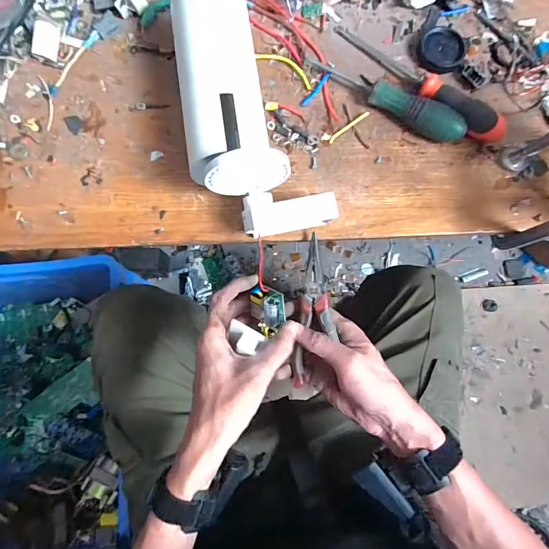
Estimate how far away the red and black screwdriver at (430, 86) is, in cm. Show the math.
Edge pixels: (341, 26), (491, 143)
Physical span across the line of sight ≈ 21.7 cm
Span in pixels = sqrt((491 - 341)^2 + (143 - 26)^2) = 190 px
Focal length ≈ 360 px
Distance = focal length * physical span / span in pixels = 360 * 21.7 / 190 = 41.1 cm
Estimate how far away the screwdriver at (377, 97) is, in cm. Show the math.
Edge pixels: (305, 64), (466, 130)
Physical span across the line of sight ≈ 19.3 cm
Span in pixels = sqrt((466 - 305)^2 + (130 - 64)^2) = 174 px
Distance = focal length * physical span / span in pixels = 360 * 19.3 / 174 = 39.9 cm
